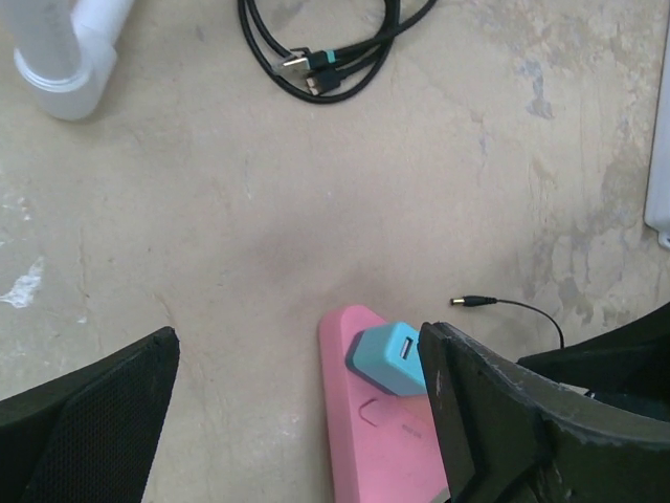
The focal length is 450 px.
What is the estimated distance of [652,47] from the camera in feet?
1.60

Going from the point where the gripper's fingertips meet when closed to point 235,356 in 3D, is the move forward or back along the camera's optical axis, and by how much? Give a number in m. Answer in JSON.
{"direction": "forward", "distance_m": 0.132}

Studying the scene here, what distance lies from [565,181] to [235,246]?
30.8 centimetres

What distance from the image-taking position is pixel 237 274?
0.29 meters

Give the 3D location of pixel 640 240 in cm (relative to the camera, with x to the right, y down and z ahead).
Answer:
(30.1, -1.1, 44.3)

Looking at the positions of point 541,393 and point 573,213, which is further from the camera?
point 573,213

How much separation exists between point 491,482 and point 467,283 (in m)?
0.27

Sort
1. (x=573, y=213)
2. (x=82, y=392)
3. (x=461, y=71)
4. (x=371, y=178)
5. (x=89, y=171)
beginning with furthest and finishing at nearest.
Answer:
(x=573, y=213), (x=461, y=71), (x=371, y=178), (x=89, y=171), (x=82, y=392)

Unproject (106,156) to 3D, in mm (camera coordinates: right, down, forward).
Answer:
(-137, -56, 266)

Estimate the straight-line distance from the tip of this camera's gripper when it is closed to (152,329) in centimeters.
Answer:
15.3

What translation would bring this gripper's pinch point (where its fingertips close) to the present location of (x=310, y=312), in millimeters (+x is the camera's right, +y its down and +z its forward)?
(-7, 16, 155)

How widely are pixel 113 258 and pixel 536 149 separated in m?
0.35

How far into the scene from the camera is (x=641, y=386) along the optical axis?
0.810ft

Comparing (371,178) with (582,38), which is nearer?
(371,178)

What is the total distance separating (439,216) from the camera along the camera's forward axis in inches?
13.89

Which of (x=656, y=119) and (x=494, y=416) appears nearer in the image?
(x=494, y=416)

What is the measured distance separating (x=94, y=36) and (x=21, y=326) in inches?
6.39

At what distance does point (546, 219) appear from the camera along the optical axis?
0.40 meters

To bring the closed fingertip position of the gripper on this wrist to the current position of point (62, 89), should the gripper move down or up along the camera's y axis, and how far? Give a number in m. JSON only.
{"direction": "up", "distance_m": 0.105}

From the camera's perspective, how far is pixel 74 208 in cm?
25.6

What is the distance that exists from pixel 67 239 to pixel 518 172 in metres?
0.35

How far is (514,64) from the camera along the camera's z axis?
405mm

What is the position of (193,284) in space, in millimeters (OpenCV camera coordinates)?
(-88, 20, 276)

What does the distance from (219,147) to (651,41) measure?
49.0cm

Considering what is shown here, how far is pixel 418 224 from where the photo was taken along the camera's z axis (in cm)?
34.4

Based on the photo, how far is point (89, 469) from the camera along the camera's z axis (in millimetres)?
91

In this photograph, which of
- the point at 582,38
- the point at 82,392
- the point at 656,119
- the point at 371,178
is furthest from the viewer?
the point at 656,119
